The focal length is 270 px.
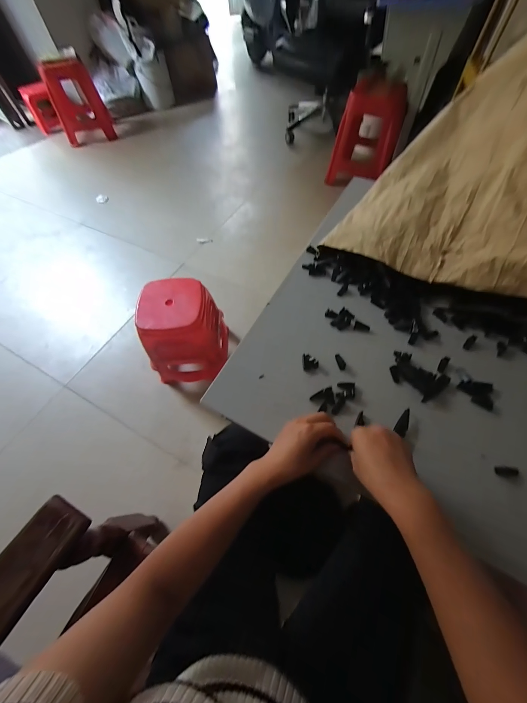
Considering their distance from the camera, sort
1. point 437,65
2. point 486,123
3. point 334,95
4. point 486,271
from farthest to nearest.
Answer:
point 334,95
point 437,65
point 486,123
point 486,271

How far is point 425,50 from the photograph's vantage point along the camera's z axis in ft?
4.081

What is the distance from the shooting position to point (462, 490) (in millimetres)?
384

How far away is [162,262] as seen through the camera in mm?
1945

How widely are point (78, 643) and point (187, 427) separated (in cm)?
78.6

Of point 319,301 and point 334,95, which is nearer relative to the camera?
point 319,301

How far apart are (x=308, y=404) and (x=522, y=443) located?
0.331 metres

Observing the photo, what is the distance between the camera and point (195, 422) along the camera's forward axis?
3.331 feet

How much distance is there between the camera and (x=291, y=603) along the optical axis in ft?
1.591

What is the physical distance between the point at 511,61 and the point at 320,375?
71.1 centimetres

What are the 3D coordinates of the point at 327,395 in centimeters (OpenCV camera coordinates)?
(10.9, 7.5, 45.7)

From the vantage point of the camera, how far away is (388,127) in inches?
59.85

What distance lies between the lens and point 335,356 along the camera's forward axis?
49.7 cm

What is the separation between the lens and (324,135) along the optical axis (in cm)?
221.7

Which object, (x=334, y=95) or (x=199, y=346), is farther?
(x=334, y=95)

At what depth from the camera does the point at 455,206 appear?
1.743 ft

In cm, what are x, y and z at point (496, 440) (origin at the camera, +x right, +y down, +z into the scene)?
(36.6, 14.0, 42.0)

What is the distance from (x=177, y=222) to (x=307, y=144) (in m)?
1.304

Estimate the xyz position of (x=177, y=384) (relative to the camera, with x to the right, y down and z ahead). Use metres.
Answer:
(-0.352, 0.134, 1.087)

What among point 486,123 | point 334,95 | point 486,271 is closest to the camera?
point 486,271

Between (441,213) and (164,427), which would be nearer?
(441,213)

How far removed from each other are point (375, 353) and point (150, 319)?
2.236ft

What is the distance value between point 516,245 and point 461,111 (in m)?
0.356
